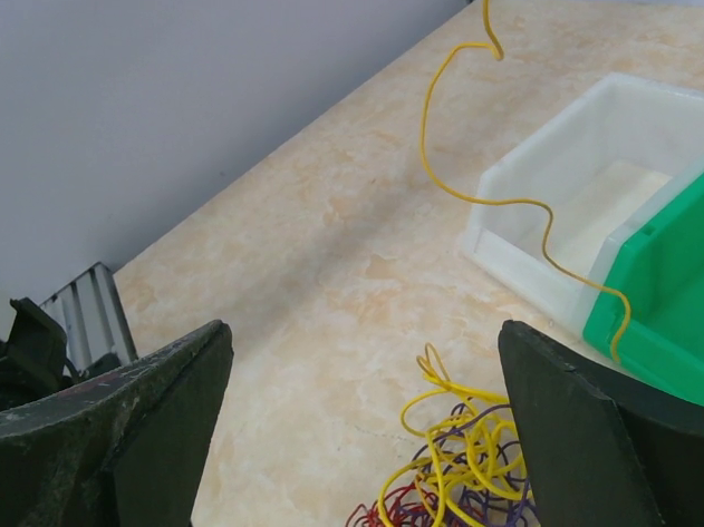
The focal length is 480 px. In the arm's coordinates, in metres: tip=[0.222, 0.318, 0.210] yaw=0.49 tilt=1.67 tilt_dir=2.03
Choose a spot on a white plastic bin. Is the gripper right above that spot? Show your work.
White plastic bin: at (608, 162)
Where the gripper would land: (486, 512)
Offset right in the image ≈ 0.150 m
Offset up in the image ≈ 0.269 m
Image right, in the arm's axes = (cos(yaw), sin(yaw)) = (cos(0.49), sin(0.49)) = (0.882, 0.471)
Image up, in the arm's axes = (-sin(yaw), cos(yaw)) = (-0.471, 0.882)
Move = offset right × image right + offset up × image up = 0.150 × (0.882, 0.471) + 0.269 × (-0.471, 0.882) = (0.006, 0.308) m
Goal = tip + move = (0.222, 0.318) + (0.006, 0.308) = (0.228, 0.626) m
Length of the move = √(0.006² + 0.308²) = 0.308 m
Lined up (within 0.02 m)? 0.308 ≥ 0.02, so no
